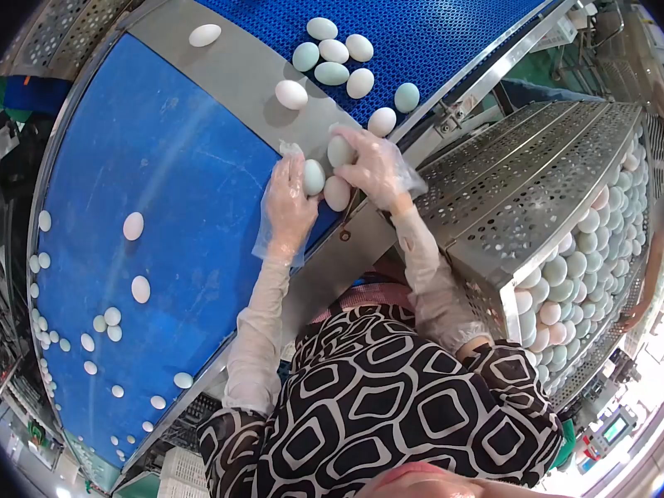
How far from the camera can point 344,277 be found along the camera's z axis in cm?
51.1

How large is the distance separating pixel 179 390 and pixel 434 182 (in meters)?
0.94

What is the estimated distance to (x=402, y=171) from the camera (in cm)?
35.5

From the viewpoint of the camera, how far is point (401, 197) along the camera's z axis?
34.8 cm

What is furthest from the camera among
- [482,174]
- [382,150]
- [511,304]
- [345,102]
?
[482,174]

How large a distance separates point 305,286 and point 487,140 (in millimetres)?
657

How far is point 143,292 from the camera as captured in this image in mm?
455

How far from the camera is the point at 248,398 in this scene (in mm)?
274

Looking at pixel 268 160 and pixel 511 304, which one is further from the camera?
pixel 268 160

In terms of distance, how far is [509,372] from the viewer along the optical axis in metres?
0.20

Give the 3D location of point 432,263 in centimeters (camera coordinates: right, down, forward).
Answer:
(14.8, 2.1, 35.6)

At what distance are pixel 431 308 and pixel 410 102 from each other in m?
0.36

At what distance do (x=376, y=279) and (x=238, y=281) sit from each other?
0.980ft

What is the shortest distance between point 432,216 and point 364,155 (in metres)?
0.19

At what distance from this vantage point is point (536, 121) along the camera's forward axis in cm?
50.8

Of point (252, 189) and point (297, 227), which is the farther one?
point (252, 189)

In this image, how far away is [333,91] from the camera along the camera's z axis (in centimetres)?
41.1

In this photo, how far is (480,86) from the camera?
0.40 meters

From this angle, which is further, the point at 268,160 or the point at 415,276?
the point at 268,160

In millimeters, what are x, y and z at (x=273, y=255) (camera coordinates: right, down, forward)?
(-90, 10, 390)

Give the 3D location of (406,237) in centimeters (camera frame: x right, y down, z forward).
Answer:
(11.1, -1.7, 36.7)

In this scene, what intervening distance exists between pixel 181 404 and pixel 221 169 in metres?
0.72

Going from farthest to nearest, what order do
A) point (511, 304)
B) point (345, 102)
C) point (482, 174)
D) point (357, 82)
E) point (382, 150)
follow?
point (482, 174) > point (345, 102) > point (357, 82) > point (382, 150) > point (511, 304)
